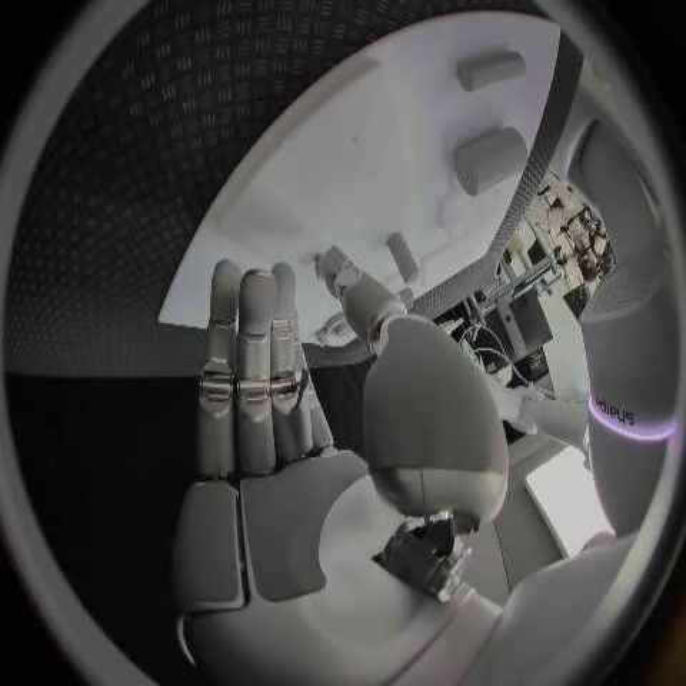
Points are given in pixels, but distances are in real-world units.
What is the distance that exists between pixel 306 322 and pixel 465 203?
23.0 cm

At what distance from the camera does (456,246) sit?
246 mm

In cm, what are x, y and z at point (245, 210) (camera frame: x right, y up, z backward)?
(-5.3, 6.0, -9.1)

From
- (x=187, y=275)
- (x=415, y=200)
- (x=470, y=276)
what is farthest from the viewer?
(x=470, y=276)

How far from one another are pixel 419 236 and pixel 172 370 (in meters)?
0.360

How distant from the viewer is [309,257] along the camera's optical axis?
0.486 ft

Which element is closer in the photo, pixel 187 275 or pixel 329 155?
pixel 329 155

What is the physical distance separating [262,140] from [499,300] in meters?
1.423

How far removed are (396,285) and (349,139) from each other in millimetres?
204

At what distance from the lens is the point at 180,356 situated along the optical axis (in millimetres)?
201

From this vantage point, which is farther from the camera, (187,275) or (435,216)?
(435,216)

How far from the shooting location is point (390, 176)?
4.33 inches

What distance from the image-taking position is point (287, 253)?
13.4 centimetres

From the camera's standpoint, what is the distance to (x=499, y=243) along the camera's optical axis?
1.039 ft

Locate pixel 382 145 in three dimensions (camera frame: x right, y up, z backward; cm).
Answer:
(2.6, 9.3, -8.9)

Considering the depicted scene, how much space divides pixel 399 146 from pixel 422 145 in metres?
0.026

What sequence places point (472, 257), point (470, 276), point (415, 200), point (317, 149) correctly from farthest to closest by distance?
1. point (470, 276)
2. point (472, 257)
3. point (415, 200)
4. point (317, 149)

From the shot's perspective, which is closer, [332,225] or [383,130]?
[383,130]

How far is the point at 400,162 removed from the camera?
102 millimetres

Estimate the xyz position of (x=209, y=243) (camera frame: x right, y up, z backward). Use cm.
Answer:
(-8.7, 5.3, -10.5)

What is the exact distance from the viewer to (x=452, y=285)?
0.430 metres

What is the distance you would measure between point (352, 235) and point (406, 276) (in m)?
0.053

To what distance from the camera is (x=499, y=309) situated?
0.984 meters
